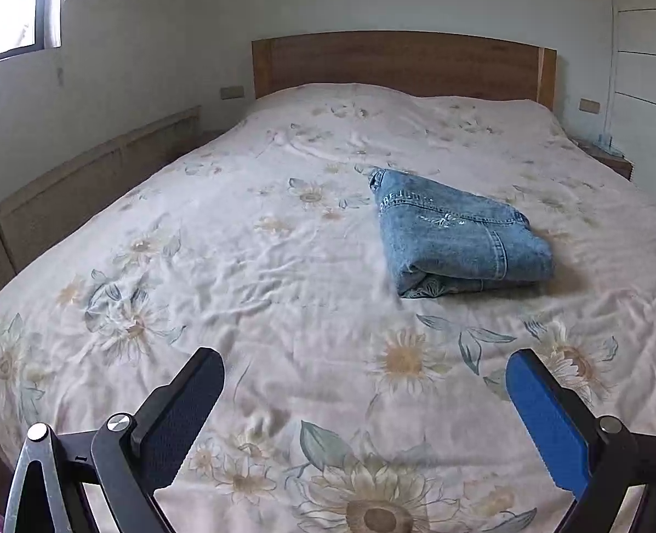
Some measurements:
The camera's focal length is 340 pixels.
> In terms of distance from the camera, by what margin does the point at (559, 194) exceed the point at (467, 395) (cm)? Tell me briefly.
39.7cm farther.
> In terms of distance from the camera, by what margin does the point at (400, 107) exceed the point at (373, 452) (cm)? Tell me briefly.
109.6cm farther.
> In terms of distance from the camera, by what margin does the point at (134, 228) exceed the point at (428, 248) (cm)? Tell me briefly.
24.0cm farther.
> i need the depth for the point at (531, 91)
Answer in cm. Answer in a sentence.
The depth is 154.1cm.
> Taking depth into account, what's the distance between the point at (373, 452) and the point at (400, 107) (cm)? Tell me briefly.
roughly 142.5cm
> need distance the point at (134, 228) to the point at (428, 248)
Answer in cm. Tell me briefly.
Straight line: 60.6cm.
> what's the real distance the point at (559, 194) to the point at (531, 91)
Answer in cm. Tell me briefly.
Roughly 135.1cm in a straight line.
